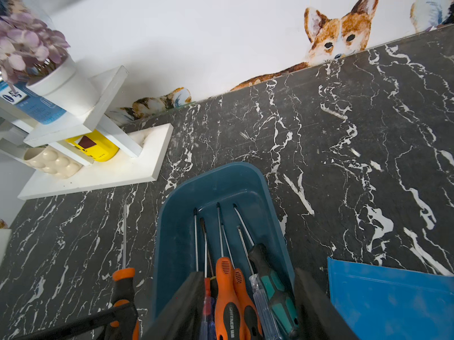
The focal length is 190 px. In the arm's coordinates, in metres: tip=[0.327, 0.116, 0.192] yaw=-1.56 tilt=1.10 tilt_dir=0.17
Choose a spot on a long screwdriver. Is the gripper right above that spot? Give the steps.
Long screwdriver: at (281, 301)
Where the gripper would land: (295, 301)
Error right in the picture ≈ -0.011 m
Error up in the picture ≈ -0.001 m
Picture right, in the arm's axes = (cos(yaw), sin(yaw)) = (cos(-1.56), sin(-1.56)) = (0.011, -1.000)
Picture up, in the arm's axes = (-sin(yaw), cos(yaw)) = (1.000, 0.011)
Move = error right × picture right + error up × picture up = -0.011 × (0.011, -1.000) + (-0.001) × (1.000, 0.011) = (-0.001, 0.011) m
New position = tip + move = (0.327, 0.116) + (-0.001, 0.011) = (0.326, 0.127) m
Length of the move = √((-0.001)² + 0.011²) = 0.011 m
Lined up (within 0.02 m)? 0.011 < 0.02, so yes
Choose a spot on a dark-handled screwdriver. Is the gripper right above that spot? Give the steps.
Dark-handled screwdriver: at (252, 316)
Where the gripper would land: (295, 301)
Error right in the picture ≈ -0.047 m
Error up in the picture ≈ -0.014 m
Picture right, in the arm's axes = (cos(yaw), sin(yaw)) = (cos(-1.56), sin(-1.56)) = (0.011, -1.000)
Picture up, in the arm's axes = (-sin(yaw), cos(yaw)) = (1.000, 0.011)
Move = error right × picture right + error up × picture up = -0.047 × (0.011, -1.000) + (-0.014) × (1.000, 0.011) = (-0.015, 0.047) m
New position = tip + move = (0.327, 0.116) + (-0.015, 0.047) = (0.312, 0.163) m
Length of the move = √((-0.015)² + 0.047²) = 0.049 m
Lined up (within 0.02 m)? 0.049 ≥ 0.02, so no
